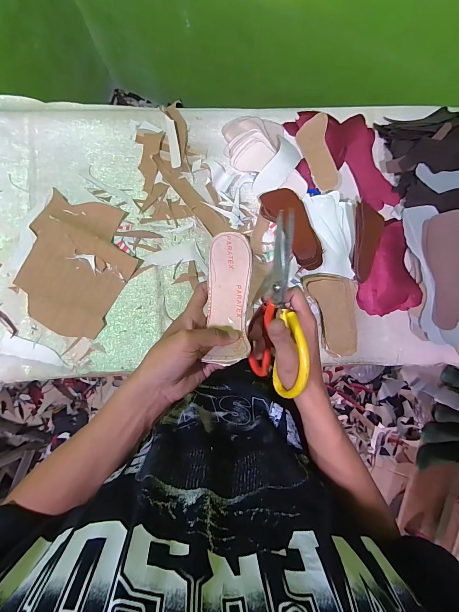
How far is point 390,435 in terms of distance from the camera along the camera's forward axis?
1.453 metres

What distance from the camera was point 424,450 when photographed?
1.177 meters

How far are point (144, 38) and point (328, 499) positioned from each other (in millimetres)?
1522

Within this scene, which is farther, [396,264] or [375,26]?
[375,26]

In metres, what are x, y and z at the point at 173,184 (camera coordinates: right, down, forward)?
(-0.128, -0.280, 0.668)

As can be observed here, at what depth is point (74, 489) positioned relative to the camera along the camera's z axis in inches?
12.21

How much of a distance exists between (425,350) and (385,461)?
1.047 metres

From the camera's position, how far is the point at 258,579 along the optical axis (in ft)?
0.654

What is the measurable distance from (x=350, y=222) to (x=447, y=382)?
0.940 metres

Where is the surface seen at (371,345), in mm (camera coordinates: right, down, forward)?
(331, 92, 679)

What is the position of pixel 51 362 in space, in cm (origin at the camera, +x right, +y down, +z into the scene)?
(-39.8, 12.6, 65.1)

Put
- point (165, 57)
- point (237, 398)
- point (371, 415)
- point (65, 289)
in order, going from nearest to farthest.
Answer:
point (237, 398) → point (65, 289) → point (165, 57) → point (371, 415)

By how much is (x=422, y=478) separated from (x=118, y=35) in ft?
6.980

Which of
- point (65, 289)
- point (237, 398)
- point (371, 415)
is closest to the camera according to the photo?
point (237, 398)

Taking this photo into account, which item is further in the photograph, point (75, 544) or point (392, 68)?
point (392, 68)

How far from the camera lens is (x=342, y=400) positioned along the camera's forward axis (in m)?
1.419

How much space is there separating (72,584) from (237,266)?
290 millimetres

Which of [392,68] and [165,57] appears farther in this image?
[165,57]

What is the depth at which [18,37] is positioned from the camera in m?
0.895

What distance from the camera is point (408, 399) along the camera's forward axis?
4.753ft

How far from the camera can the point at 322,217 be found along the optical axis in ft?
2.174

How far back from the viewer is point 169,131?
0.664 meters

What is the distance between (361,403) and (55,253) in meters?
1.418
